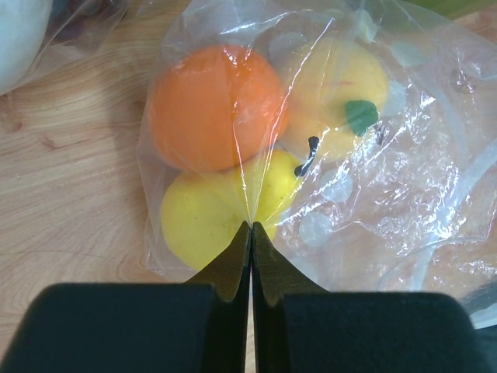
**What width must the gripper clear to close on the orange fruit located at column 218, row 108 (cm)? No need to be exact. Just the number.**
7

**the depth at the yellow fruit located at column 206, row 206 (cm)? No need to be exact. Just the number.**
16

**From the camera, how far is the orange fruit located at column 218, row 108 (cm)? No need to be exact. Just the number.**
15

